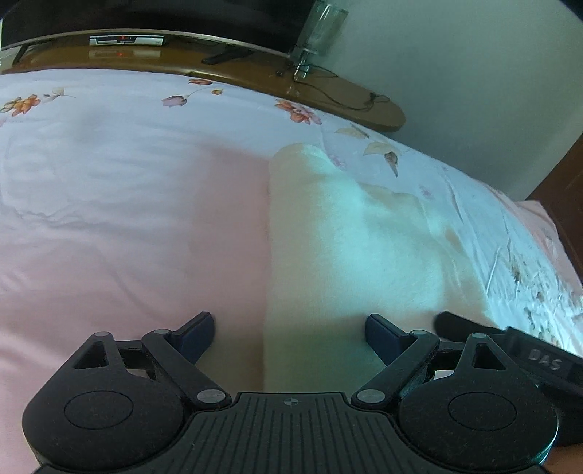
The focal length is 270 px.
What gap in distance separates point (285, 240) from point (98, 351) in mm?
114

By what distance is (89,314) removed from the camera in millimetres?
114

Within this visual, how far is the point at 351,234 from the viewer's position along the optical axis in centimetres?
16.6

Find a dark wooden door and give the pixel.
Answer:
(568, 190)

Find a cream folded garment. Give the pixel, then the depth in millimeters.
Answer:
[349, 255], 157 millimeters

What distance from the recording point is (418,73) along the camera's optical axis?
2.848ft

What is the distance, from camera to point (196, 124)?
0.253 metres

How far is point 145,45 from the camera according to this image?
567 millimetres

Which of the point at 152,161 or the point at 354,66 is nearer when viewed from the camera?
the point at 152,161

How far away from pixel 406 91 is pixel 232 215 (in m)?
1.124

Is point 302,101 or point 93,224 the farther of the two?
point 302,101

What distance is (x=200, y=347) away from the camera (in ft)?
0.377

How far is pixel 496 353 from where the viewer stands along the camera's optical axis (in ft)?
0.229

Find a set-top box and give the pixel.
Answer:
[125,39]

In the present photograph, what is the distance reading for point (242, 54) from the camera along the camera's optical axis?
2.141ft

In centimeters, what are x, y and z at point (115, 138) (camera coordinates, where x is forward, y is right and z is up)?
(19.6, -16.4, 10.5)

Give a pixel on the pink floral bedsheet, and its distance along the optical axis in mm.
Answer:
(127, 226), 154 mm

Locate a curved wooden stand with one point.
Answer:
(254, 84)

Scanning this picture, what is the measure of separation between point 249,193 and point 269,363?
138 mm

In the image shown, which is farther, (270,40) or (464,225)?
(270,40)

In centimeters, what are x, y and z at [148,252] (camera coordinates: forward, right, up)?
(15.2, -9.0, 0.0)

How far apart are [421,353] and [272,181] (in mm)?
162

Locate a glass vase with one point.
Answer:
(317, 32)
